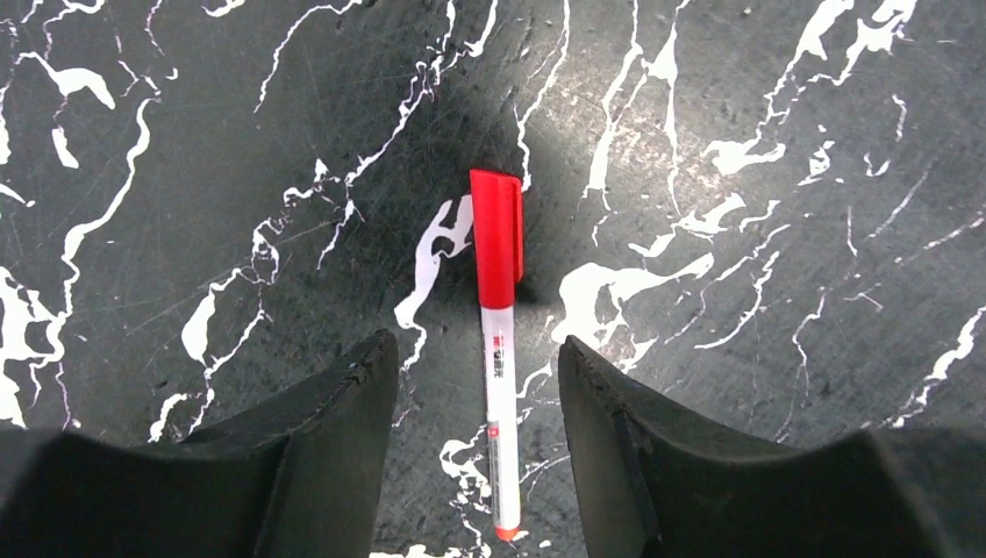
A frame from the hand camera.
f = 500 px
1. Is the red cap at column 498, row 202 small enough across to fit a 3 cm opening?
Yep.
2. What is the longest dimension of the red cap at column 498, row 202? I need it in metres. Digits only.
0.04
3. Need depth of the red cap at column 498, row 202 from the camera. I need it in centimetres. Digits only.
14
